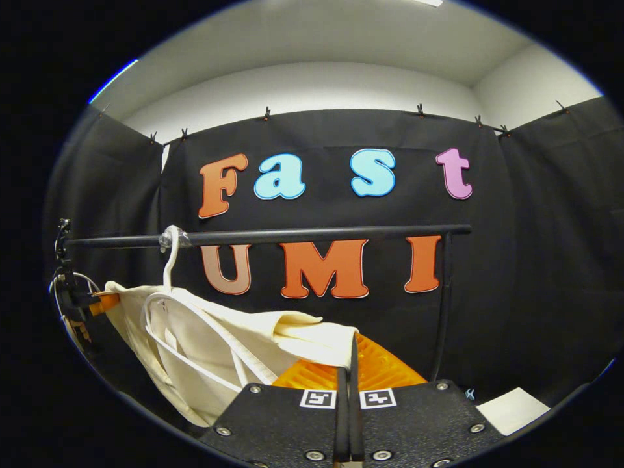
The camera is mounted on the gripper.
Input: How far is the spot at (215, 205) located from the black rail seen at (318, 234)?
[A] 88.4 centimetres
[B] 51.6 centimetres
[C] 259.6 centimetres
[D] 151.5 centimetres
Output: A
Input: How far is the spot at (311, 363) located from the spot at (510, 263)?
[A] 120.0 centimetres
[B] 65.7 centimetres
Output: A
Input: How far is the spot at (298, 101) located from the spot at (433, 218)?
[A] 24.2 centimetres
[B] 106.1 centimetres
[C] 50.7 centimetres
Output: B
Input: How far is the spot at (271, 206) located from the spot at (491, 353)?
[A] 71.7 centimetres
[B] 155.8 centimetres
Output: B
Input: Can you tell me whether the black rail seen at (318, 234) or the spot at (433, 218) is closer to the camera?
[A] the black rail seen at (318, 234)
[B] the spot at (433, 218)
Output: A
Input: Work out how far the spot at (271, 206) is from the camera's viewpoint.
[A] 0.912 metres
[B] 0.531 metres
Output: A
